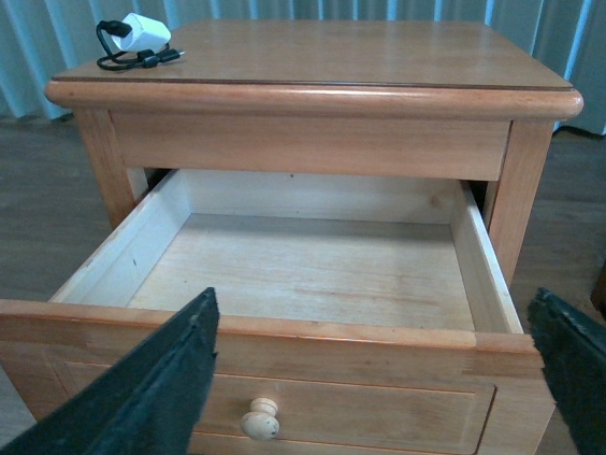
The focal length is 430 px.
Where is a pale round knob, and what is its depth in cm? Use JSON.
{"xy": [259, 420], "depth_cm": 27.3}
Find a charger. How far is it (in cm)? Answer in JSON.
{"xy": [134, 37], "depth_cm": 41.1}
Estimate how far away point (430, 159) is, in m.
0.40
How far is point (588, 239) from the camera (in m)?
1.05
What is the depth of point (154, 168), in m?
0.48
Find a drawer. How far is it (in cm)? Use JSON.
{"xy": [309, 336], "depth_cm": 25.3}
